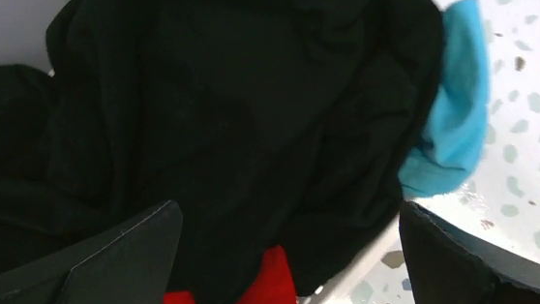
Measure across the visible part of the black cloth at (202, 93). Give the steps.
Physical span ~ 22.4 cm
Edges: (51, 24), (398, 183)
Apparent span = sqrt((398 - 51)**2 + (183 - 24)**2) = 382 px
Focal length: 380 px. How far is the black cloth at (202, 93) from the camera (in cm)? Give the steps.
Distance = focal length * physical span / apparent span = 380 * 22.4 / 382 = 22.3 cm
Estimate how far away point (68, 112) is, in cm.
22.4
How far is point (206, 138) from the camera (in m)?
0.230
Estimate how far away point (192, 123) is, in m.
0.231
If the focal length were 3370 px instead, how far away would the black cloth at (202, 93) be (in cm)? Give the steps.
Distance = focal length * physical span / apparent span = 3370 * 22.4 / 382 = 197.6 cm
